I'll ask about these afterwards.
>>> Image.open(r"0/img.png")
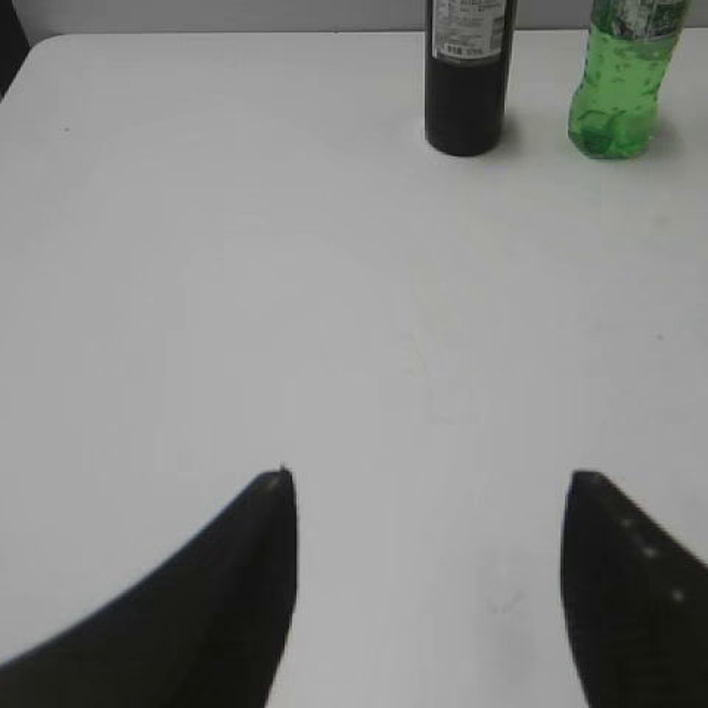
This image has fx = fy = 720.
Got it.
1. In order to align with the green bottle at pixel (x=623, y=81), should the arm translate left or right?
right
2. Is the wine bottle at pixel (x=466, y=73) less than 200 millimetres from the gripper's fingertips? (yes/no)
No
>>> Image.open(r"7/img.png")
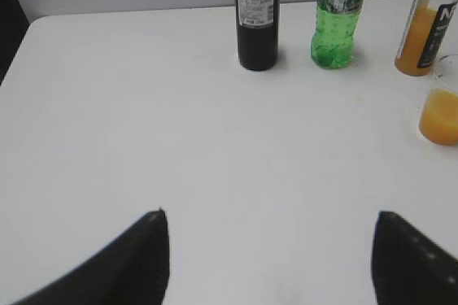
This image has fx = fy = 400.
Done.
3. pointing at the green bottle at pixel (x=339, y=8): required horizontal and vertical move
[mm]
right: 95 and up: 37
